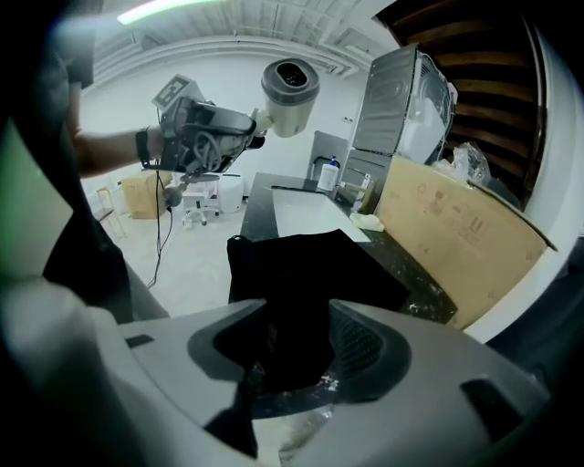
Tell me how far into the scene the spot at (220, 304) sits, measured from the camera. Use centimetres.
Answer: 89.7 cm
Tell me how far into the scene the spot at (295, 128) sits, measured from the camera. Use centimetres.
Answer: 18.9 cm
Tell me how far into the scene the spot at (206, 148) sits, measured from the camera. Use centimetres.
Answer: 16.0 cm
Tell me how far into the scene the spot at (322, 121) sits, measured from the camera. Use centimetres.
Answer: 196.4 cm
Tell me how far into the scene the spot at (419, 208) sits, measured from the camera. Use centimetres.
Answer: 32.6 cm
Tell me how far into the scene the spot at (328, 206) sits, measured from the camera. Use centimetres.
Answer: 60.4 cm
